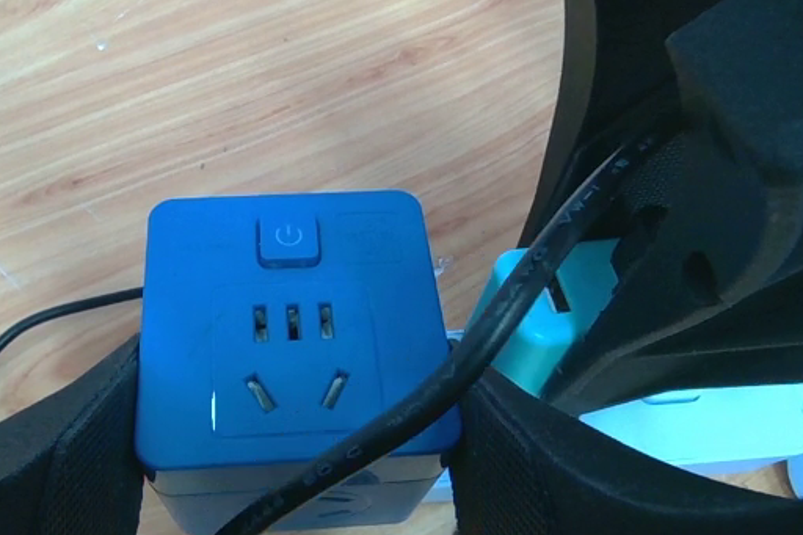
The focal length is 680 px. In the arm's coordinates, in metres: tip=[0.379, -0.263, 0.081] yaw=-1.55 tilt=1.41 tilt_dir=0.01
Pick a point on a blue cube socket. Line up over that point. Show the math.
Blue cube socket: pixel (294, 322)
Spot straight below the gripper: (305, 351)
Error right in the picture ≈ -0.003 m
Error up in the picture ≈ -0.003 m
Picture right, in the arm's axes = (cos(yaw), sin(yaw)) = (cos(-1.55), sin(-1.55)) = (0.021, -1.000)
Picture up, in the arm's axes = (-sin(yaw), cos(yaw)) = (1.000, 0.021)
Move = error right × picture right + error up × picture up = -0.003 × (0.021, -1.000) + (-0.003) × (1.000, 0.021) = (-0.003, 0.003) m
Target = tip + move = (0.379, -0.263) + (-0.003, 0.003) = (0.376, -0.260) m
Length of the move = √((-0.003)² + 0.003²) = 0.004 m
Lined up to begin with (within 0.02 m)? 0.004 < 0.02, so yes
